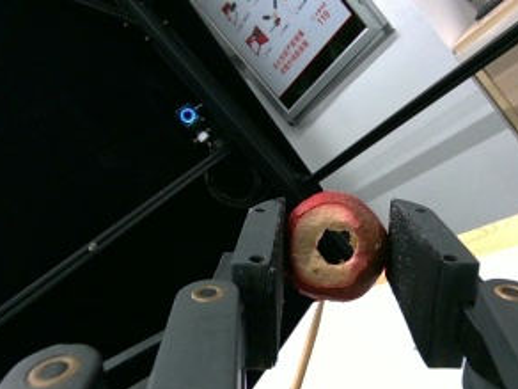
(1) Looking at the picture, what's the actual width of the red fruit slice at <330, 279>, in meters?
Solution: 0.027 m
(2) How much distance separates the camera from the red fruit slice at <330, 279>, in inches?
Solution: 4.2 in
